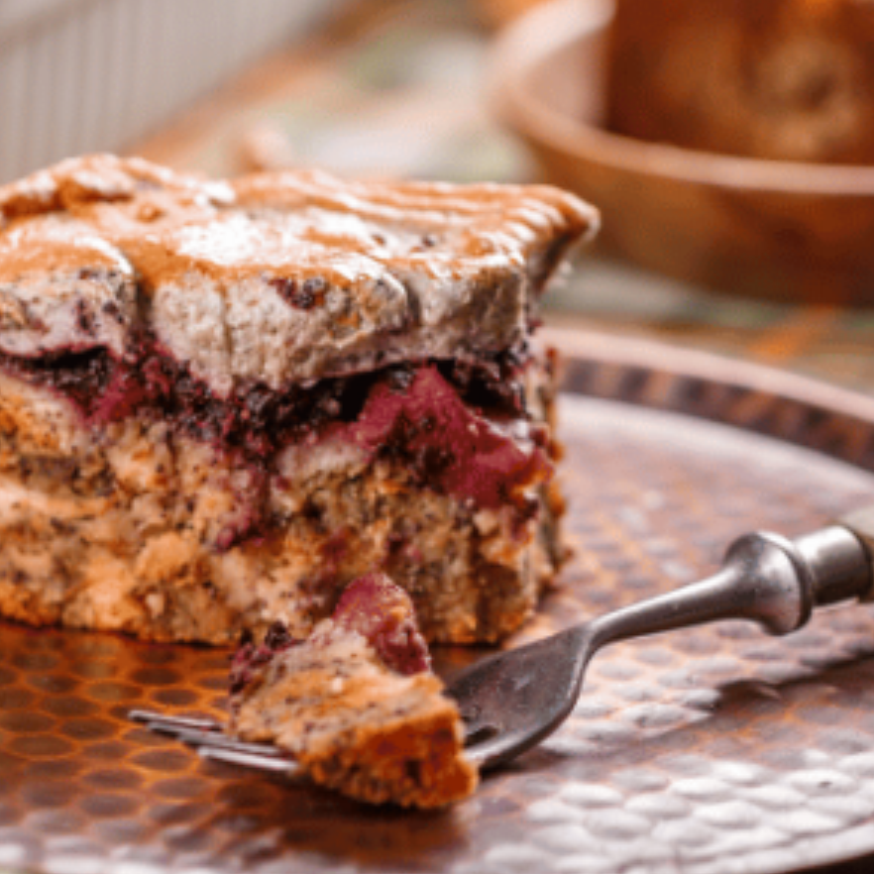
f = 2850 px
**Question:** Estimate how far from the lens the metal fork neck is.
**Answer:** Roughly 13.5 inches.

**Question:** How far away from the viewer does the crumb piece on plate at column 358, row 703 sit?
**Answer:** Roughly 12.4 inches.

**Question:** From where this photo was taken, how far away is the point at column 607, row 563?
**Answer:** Roughly 14.8 inches.

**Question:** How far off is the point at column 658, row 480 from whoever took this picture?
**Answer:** Roughly 15.8 inches.

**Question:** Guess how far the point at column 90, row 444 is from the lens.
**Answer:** Roughly 13.9 inches.

